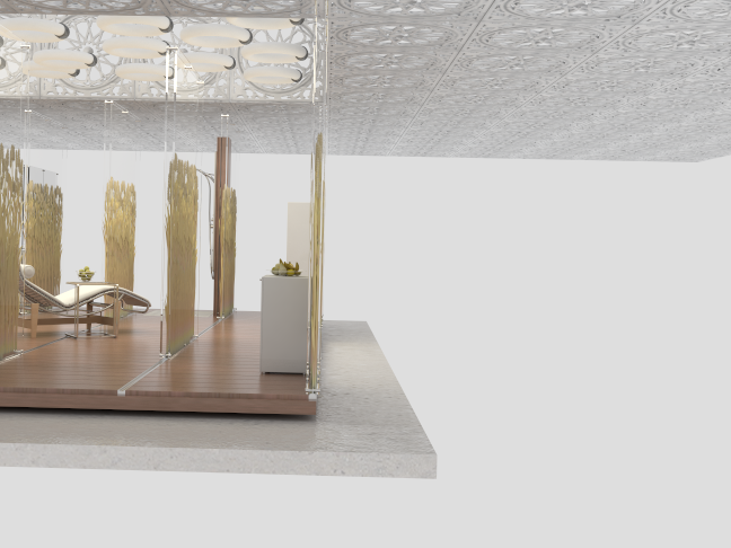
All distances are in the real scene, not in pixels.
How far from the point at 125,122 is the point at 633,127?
739 cm

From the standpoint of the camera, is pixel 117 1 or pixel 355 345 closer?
pixel 117 1

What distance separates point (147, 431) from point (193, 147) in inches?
157

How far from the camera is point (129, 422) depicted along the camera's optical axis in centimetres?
625

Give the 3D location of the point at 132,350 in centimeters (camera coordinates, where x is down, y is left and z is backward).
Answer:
(68, 208, -885)

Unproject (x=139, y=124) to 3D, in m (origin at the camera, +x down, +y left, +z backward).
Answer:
(-1.99, 3.01, -13.10)

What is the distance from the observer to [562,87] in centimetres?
1125

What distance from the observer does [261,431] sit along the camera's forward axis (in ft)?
20.0

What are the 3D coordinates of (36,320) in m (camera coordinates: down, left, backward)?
(0.46, 3.23, -9.65)

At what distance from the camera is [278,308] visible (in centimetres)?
748

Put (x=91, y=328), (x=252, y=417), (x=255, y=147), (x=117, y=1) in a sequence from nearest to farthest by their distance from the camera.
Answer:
(x=252, y=417) < (x=117, y=1) < (x=91, y=328) < (x=255, y=147)

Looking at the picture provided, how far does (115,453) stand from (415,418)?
6.91ft

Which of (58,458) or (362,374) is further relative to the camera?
(362,374)

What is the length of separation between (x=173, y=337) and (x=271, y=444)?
2909 mm

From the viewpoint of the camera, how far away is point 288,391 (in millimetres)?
6637

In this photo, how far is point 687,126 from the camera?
48.1 ft

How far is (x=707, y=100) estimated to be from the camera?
40.1 feet

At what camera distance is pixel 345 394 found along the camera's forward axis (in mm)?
7736

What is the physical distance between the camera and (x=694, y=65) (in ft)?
32.4

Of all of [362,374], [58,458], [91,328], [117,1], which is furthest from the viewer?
[91,328]

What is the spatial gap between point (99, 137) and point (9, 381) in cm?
1129

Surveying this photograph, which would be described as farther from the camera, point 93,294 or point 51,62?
point 51,62

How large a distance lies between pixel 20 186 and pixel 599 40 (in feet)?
16.6
